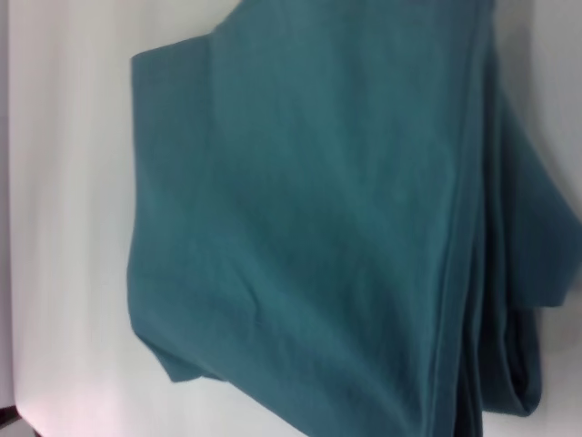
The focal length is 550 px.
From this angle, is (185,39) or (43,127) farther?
(43,127)

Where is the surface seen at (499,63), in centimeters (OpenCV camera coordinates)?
(7.8, -6.0, 21.3)

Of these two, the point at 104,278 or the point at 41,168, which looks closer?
the point at 104,278

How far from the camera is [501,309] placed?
0.685 ft

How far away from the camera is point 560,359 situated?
0.198 m

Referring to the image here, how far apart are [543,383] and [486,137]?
0.094m

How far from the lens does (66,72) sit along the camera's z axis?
22.70 inches

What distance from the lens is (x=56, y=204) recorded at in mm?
611

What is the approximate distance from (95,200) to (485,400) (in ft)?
1.370

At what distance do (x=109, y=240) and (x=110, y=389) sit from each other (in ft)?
0.450

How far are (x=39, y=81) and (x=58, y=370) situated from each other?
1.084 ft

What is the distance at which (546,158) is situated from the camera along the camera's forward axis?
0.658 feet

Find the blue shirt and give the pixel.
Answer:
[309,228]

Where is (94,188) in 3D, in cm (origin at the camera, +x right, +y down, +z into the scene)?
(-19.4, -3.1, 53.1)

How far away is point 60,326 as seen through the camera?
611mm

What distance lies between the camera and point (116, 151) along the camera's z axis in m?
0.491

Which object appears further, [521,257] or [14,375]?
[14,375]

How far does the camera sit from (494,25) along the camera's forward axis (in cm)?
21.4
